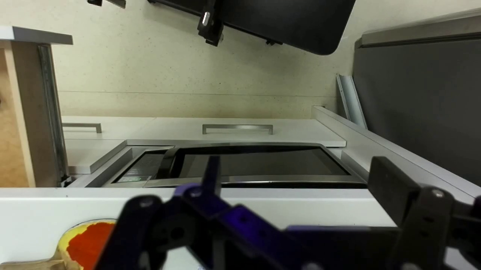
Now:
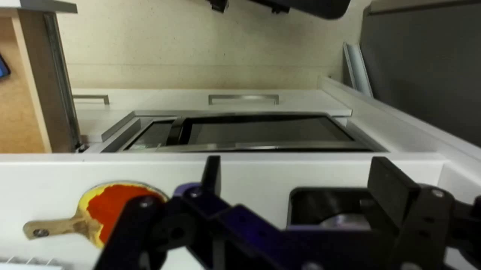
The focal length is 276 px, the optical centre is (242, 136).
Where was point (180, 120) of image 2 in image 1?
[173, 150]
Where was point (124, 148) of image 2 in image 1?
[113, 181]
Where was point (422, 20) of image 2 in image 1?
[412, 54]
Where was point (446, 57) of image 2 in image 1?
[437, 91]
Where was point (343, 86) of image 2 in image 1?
[336, 116]
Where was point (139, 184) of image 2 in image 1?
hidden
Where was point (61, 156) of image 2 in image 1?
[43, 190]
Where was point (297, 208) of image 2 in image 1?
hidden
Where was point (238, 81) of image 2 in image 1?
[233, 110]
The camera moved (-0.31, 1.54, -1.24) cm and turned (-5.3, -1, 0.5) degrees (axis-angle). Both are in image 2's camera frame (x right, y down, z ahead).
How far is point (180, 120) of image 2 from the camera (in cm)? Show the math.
In image 1: (173, 150)
Lens distortion: small
Without the rotation = (173, 150) rotated by (5.3, 1, -0.5) degrees = (178, 125)
Parallax in y = 125 − 120 = 5 px, too small to triangulate
Depth by eye ≈ 78.0 cm
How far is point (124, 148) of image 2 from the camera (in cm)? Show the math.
In image 1: (113, 181)
Lens distortion: small
Without the rotation = (113, 181) rotated by (5.3, 1, -0.5) degrees = (120, 156)
Parallax in y = 156 − 148 = 8 px, too small to triangulate
Depth by eye ≈ 63.7 cm
